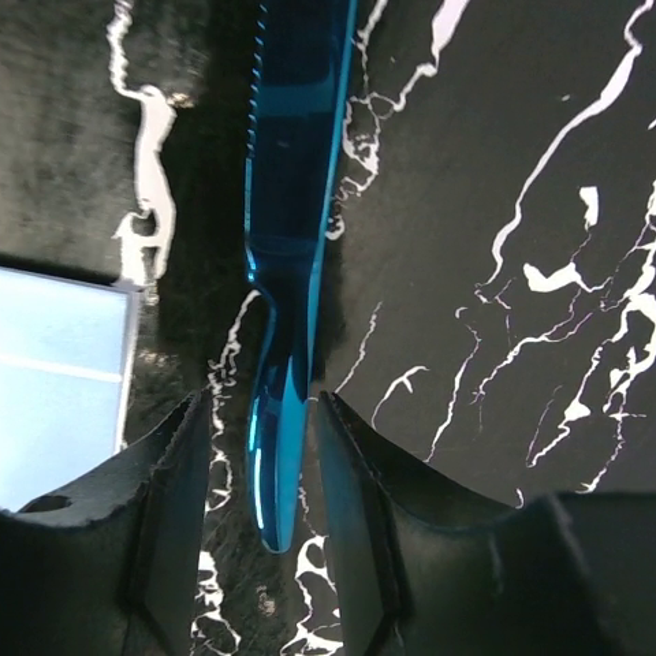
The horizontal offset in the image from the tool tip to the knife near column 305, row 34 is 9 mm to the right.
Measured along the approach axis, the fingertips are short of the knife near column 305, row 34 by 38 mm.
